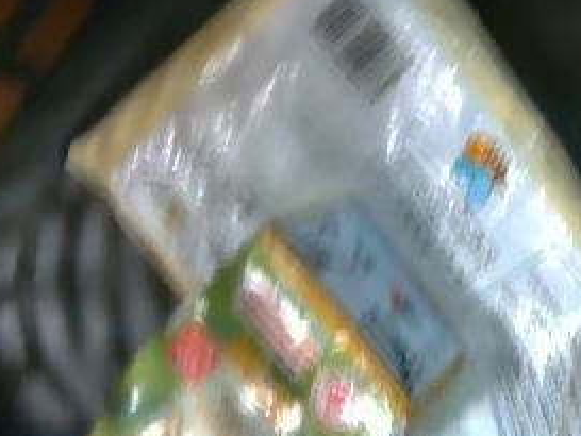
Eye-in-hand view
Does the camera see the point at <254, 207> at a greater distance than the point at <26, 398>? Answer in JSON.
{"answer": false}
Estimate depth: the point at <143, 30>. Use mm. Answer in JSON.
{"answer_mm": 238}
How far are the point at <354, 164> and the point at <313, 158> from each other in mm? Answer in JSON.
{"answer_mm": 13}
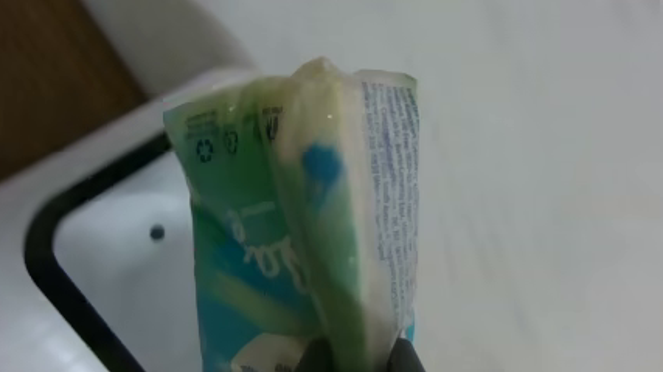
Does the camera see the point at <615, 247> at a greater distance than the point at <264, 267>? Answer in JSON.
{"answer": true}
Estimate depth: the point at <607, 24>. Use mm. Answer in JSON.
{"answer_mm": 152}
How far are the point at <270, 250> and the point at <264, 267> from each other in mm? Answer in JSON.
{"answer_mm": 5}
